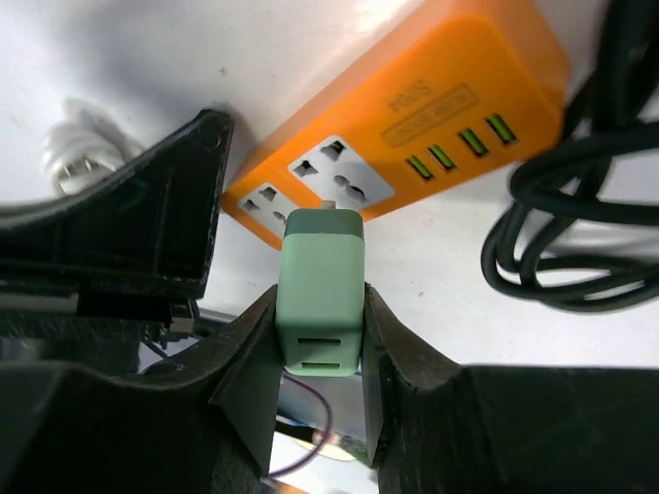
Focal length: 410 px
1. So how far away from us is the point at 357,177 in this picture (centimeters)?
Approximately 15.3 cm.
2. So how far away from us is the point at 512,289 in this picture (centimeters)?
Approximately 17.9 cm.
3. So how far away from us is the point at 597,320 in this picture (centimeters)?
Approximately 22.2 cm.
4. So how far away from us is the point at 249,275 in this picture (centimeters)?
Approximately 35.2 cm.
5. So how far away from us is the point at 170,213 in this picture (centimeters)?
Approximately 18.4 cm.
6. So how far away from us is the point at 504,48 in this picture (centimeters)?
Approximately 9.7 cm.
